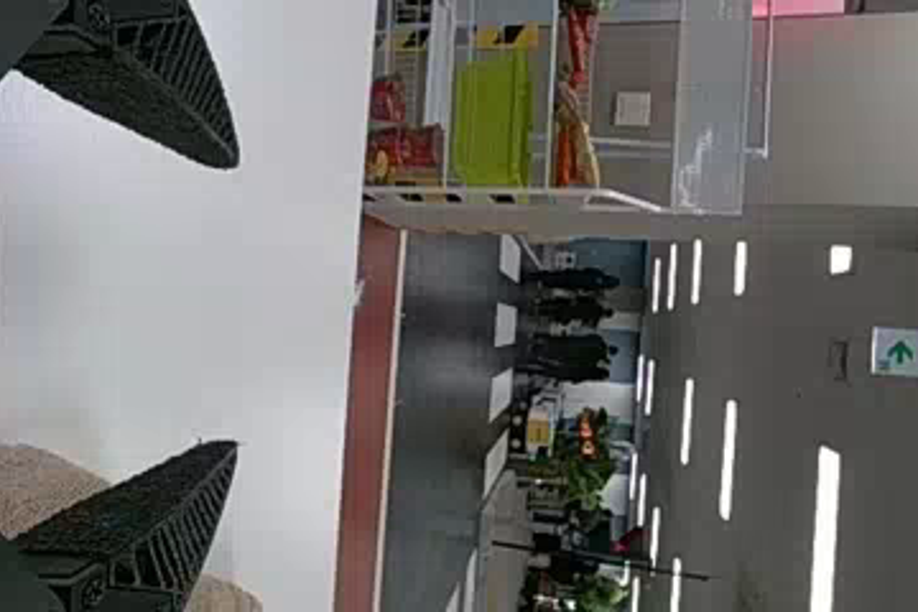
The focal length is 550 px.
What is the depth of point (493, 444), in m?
7.048
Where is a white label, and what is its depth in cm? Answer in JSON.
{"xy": [901, 345], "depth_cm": 264.6}
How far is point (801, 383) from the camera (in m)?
4.289
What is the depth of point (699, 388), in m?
7.799
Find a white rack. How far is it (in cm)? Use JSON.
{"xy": [705, 151], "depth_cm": 158.3}
